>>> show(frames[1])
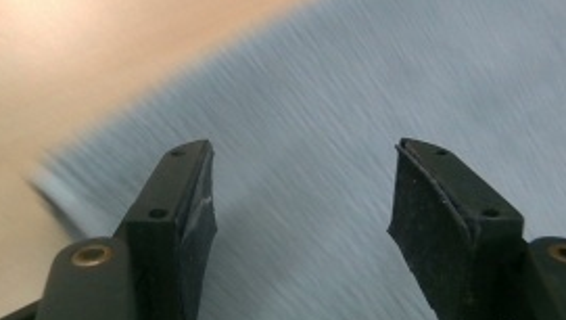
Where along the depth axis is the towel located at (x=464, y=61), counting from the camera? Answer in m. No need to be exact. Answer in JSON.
{"value_m": 0.22}

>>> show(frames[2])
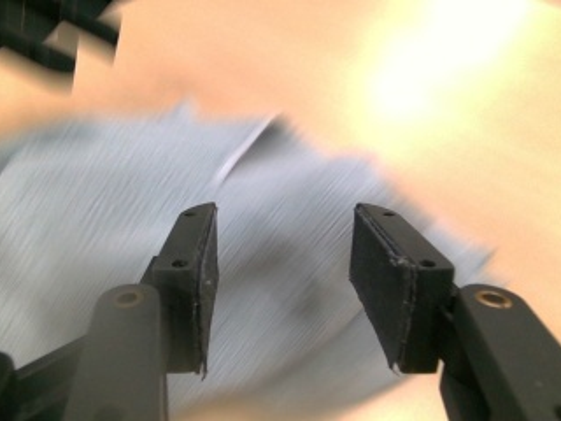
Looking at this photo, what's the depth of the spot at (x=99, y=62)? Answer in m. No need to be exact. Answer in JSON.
{"value_m": 0.40}

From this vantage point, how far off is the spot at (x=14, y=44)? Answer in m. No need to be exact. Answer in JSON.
{"value_m": 0.19}

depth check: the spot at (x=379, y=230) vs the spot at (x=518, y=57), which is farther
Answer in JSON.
{"value": "spot at (x=518, y=57)"}

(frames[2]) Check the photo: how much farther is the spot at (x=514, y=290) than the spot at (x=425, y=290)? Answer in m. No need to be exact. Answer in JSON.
{"value_m": 0.13}

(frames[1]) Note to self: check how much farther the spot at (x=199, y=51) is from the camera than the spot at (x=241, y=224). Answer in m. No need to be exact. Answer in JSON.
{"value_m": 0.04}

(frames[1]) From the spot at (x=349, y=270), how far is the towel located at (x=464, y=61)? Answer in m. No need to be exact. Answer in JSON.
{"value_m": 0.13}

